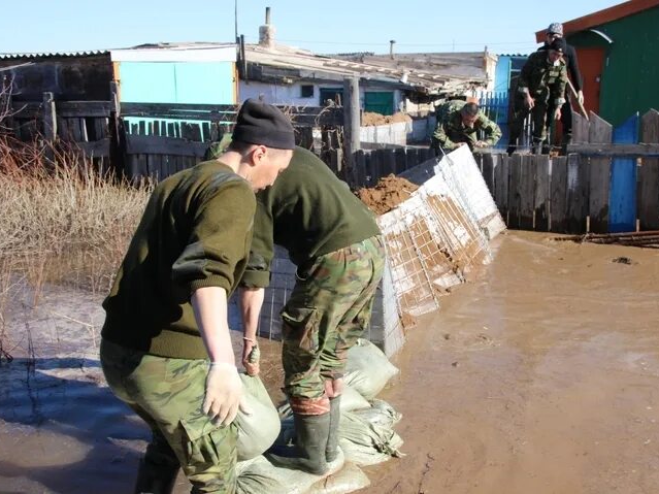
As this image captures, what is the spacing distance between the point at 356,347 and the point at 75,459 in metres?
1.61

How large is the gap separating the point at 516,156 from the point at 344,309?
5.28 m

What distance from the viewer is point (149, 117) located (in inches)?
388

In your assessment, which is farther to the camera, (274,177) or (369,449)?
(369,449)

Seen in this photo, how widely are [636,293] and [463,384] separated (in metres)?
2.26

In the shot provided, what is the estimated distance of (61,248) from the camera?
7.34 meters

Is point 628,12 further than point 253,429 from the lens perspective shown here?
Yes

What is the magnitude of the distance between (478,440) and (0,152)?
6733 mm

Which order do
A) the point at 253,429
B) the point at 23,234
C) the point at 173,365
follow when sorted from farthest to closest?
1. the point at 23,234
2. the point at 253,429
3. the point at 173,365

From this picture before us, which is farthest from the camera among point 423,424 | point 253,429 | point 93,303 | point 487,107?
point 487,107

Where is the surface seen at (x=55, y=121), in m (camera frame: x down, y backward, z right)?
(-1.64, -9.96, -3.58)

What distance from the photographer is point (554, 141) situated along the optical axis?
12612mm

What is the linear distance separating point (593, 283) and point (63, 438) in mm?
4241

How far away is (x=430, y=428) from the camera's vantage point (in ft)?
12.7

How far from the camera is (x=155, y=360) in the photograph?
239 centimetres

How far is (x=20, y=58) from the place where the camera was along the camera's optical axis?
43.3ft

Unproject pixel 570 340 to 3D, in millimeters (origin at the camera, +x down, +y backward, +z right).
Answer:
(619, -4968, 1592)

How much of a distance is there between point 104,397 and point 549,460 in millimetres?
2474

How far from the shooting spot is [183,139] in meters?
9.06

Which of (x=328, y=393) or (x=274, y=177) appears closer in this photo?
(x=274, y=177)

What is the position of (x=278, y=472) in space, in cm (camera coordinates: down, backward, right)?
(99, -332, -22)

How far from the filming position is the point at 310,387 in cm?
321

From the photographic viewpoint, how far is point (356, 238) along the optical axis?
3.13m
